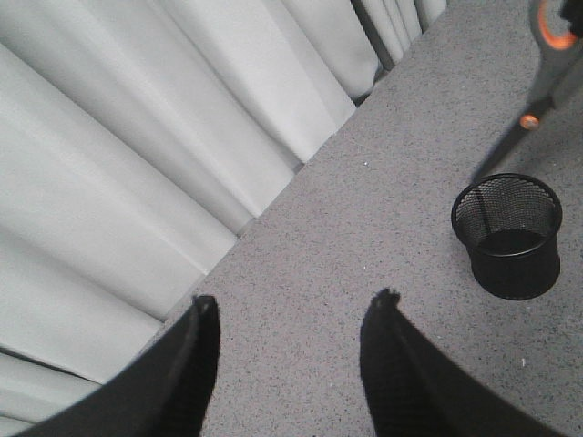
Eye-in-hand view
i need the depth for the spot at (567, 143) 52.5 centimeters.
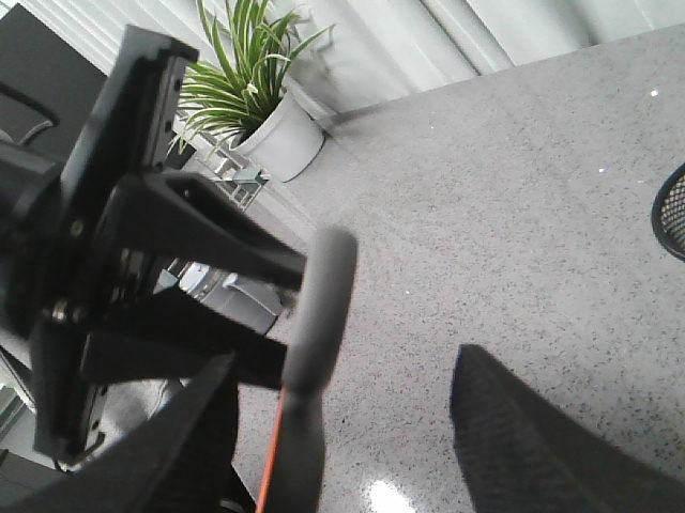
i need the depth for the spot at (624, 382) 34.4 centimeters.
